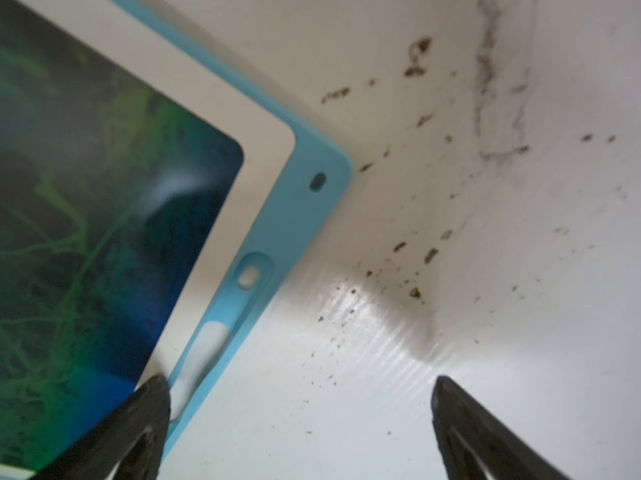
What's the left-right separation from the fingertips to the tablet at pixel (x=130, y=195)? [centimeters] Count right as positive.
-4.2
In the end effector's frame, where vertically is the tablet at pixel (x=130, y=195) compared with the gripper's line of pointing? [centimeters] Count down as positive.
-6.7
Horizontal and vertical move so the jaws point at the stylus at pixel (x=212, y=337)? [centimeters] Positive means right and down.
-2.9, -2.1
